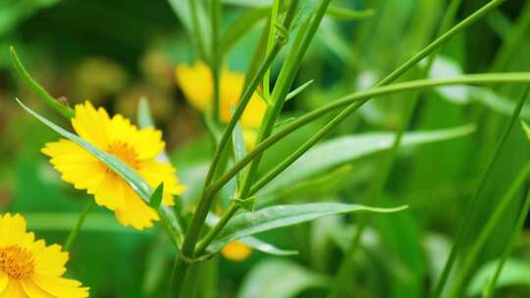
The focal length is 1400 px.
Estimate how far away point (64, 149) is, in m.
0.456
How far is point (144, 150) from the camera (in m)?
0.488
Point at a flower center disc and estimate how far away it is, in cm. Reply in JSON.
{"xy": [124, 153], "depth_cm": 48.1}
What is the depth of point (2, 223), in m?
0.428
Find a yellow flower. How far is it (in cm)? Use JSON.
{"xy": [122, 149], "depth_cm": 48.0}
